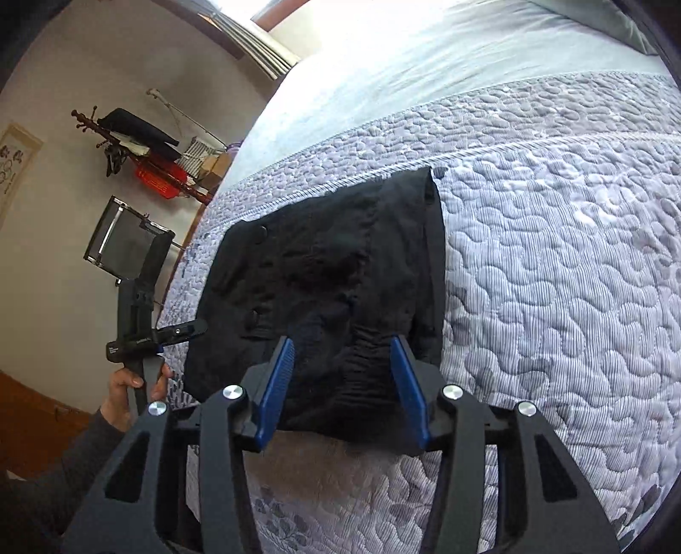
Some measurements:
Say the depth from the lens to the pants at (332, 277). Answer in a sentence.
The pants at (332, 277) are at a depth of 181 mm.
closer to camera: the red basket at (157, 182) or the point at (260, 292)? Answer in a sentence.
Of the point at (260, 292) and the red basket at (157, 182), the one nearer the lens is the point at (260, 292).
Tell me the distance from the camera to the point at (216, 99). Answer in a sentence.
In camera coordinates, the point at (216, 99) has a depth of 1766 mm.
